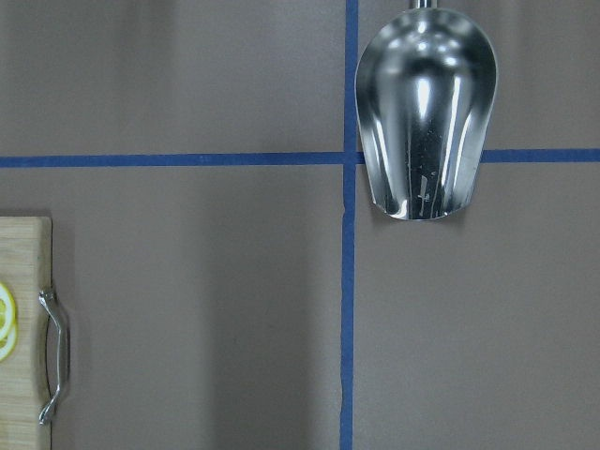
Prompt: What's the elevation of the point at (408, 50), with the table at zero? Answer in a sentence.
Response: The point at (408, 50) is 4.4 cm above the table.

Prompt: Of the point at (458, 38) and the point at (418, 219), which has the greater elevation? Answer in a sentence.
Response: The one that's higher is the point at (458, 38).

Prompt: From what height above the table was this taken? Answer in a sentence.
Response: The lens's height over the table is 35.0 cm.

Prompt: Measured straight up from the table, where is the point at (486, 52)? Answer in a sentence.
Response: Relative to the table, the height of the point at (486, 52) is 4.7 cm.

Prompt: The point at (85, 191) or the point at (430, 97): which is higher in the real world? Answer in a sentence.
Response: The one that's higher is the point at (430, 97).

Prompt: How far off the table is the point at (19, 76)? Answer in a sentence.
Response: Relative to the table, the height of the point at (19, 76) is 0.0 cm.

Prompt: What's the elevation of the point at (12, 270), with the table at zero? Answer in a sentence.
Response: Relative to the table, the height of the point at (12, 270) is 1.8 cm.

